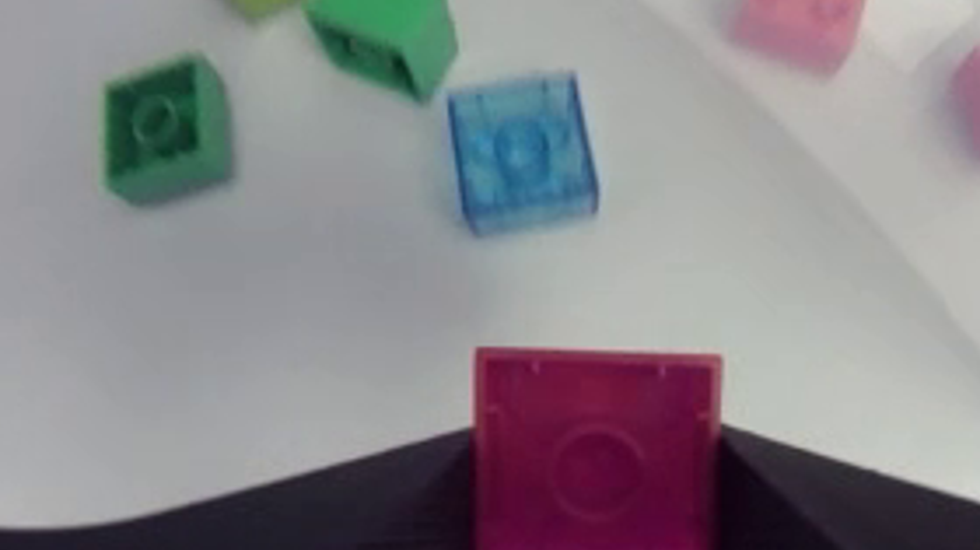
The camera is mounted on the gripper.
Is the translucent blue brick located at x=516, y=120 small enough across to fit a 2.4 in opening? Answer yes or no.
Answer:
Yes
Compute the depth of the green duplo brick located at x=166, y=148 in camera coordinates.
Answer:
7.3 in
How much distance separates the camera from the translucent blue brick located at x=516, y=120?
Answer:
7.3 in
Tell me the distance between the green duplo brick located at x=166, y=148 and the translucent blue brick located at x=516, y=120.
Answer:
3.7 in
